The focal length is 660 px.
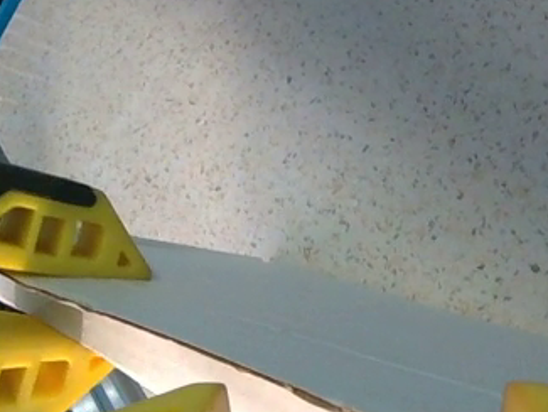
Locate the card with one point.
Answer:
[370,341]

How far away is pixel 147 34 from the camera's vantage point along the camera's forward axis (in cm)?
47.6

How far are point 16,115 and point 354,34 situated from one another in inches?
14.16

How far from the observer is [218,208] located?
38.1 centimetres

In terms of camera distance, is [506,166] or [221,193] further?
[221,193]

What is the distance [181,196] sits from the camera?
1.333 feet

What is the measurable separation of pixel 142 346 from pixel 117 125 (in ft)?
1.123

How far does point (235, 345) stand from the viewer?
0.138 m

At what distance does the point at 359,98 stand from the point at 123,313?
0.199m

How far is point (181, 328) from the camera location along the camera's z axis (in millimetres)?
151

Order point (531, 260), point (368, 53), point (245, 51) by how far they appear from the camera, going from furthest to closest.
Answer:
point (245, 51) > point (368, 53) > point (531, 260)

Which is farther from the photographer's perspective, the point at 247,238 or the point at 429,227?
the point at 247,238

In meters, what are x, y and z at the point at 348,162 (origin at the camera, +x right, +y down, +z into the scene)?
(0.037, -0.021, 0.323)

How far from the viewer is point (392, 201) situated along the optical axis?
0.987ft

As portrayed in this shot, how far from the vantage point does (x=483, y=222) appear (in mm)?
267

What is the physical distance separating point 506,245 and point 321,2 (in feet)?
0.590

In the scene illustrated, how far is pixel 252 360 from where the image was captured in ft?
0.414

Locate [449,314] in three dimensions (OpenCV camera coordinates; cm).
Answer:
(6.9, 4.3, 25.7)
